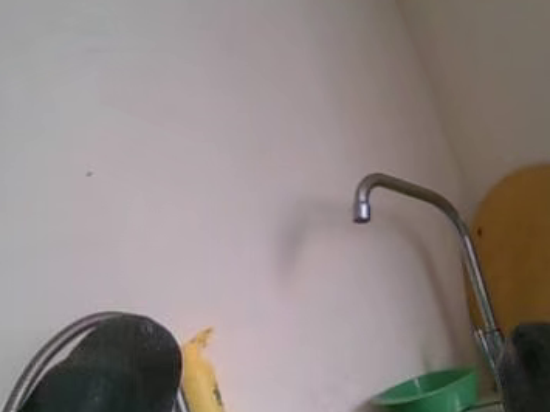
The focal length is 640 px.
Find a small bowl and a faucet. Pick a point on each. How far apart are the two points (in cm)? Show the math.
Small bowl: at (436, 398), depth ≈ 79.9 cm
Faucet: at (490, 338), depth ≈ 85.4 cm
Difference across the image ≈ 11.0 cm
Depth difference = 85.4 − 79.9 = 5.5 cm
Distance = √(difference across the image² + depth difference²) = √(11.0² + 5.5²) = 12.3 cm
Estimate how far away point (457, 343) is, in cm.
95.0
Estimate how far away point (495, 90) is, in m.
0.859
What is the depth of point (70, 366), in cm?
8.1
